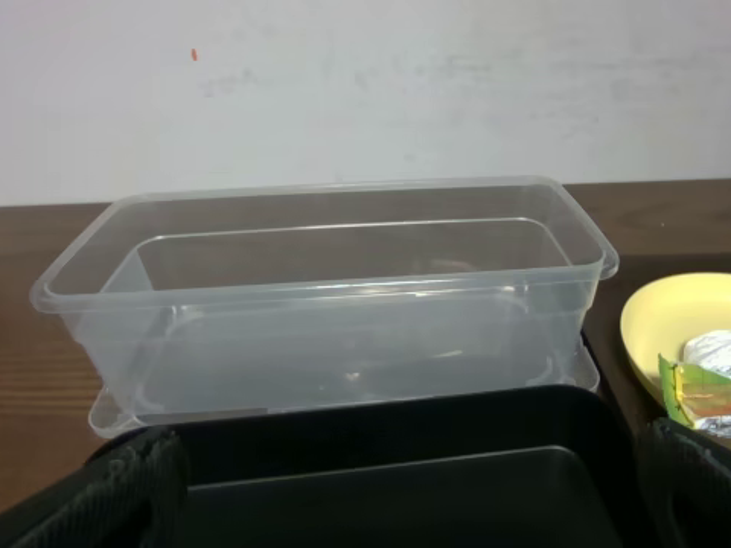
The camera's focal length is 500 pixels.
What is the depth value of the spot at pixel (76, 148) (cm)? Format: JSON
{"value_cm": 59.5}
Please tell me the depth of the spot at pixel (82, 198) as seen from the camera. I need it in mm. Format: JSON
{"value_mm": 629}
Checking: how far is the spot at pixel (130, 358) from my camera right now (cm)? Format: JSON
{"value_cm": 29.6}
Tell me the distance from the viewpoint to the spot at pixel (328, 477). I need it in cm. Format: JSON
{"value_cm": 27.7}
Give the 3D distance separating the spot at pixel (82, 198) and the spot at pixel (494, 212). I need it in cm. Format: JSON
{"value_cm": 51.3}
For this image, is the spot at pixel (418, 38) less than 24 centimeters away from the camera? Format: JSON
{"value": false}
